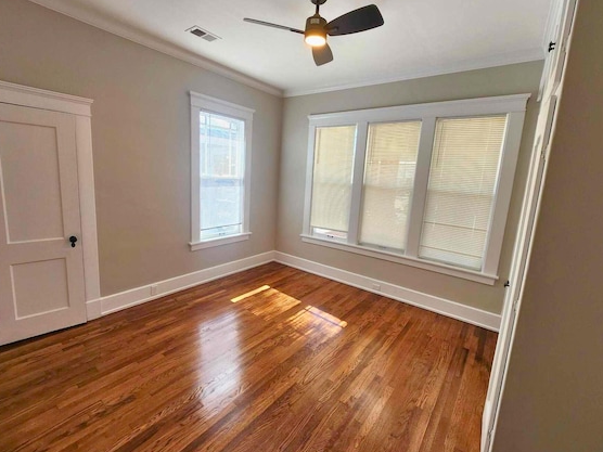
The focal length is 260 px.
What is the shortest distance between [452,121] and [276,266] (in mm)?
3331

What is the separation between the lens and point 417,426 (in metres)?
1.71

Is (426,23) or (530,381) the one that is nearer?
(530,381)

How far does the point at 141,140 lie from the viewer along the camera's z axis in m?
2.86

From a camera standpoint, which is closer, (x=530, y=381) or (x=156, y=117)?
(x=530, y=381)

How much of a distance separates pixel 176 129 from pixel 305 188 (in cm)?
197

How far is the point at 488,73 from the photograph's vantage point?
101 inches

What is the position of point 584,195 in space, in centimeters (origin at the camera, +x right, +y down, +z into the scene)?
(102, -11, 88)

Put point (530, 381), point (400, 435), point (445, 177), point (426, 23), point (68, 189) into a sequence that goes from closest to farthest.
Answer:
point (530, 381)
point (400, 435)
point (426, 23)
point (68, 189)
point (445, 177)

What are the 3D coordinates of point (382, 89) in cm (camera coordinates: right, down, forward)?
(107, -179, 328)

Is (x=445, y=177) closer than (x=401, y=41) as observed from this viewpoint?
No

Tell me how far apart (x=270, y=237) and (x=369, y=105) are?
2.67m

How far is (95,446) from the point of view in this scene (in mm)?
1560

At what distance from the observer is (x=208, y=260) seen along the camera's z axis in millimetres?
3785

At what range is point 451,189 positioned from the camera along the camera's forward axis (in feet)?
9.51

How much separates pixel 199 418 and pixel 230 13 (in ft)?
9.99

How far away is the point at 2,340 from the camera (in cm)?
234

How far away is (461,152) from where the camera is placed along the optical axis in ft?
9.21

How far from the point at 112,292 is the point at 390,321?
3029mm

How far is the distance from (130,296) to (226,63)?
299 cm

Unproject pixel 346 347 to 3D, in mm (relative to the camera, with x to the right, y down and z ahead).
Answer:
(431, 1125, 2459)

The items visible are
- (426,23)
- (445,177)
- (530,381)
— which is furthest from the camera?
(445,177)

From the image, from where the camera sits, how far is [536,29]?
6.60 ft
